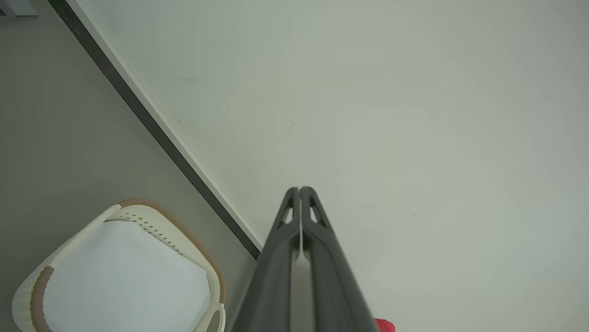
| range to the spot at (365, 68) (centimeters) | 48.8 |
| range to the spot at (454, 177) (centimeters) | 60.8 |
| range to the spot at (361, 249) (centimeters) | 79.9 |
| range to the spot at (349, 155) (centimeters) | 60.5 |
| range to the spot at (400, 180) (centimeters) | 63.0 |
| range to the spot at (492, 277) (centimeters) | 80.1 |
